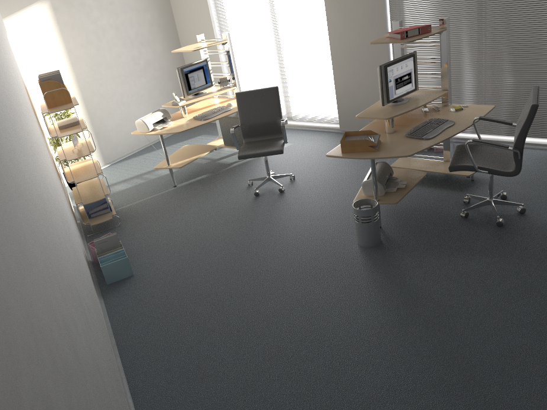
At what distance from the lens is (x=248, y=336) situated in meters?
3.75

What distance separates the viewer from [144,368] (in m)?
3.62

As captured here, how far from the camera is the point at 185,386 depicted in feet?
11.2

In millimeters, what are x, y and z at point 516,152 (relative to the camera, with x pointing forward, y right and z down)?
(4139, 1894, -408)

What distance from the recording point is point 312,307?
3917mm

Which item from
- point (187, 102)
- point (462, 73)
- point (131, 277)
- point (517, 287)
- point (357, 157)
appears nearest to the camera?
point (517, 287)

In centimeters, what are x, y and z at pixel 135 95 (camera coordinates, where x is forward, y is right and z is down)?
(785, -206, -165)

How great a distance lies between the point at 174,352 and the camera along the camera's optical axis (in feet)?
12.2

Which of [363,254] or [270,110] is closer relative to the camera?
[363,254]

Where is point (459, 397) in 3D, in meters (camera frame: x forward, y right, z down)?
(2.98, 1.04, 1.08)

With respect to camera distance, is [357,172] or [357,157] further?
[357,172]

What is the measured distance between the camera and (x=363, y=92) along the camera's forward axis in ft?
22.0

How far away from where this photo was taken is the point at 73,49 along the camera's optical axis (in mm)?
6970

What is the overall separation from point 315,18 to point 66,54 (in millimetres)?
3299

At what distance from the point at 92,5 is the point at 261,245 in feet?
14.7

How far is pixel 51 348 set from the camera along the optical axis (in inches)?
49.8

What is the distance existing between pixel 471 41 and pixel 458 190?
1.74 meters

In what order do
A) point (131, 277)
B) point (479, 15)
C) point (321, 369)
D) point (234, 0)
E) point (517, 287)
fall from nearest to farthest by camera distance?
point (321, 369) → point (517, 287) → point (131, 277) → point (479, 15) → point (234, 0)

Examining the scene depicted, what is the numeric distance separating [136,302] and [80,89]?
3954 mm

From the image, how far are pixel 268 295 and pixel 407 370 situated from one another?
1.30m

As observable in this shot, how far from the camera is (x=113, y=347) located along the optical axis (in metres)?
3.84

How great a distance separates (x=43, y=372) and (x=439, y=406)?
2461mm

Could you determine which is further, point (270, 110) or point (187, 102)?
point (187, 102)
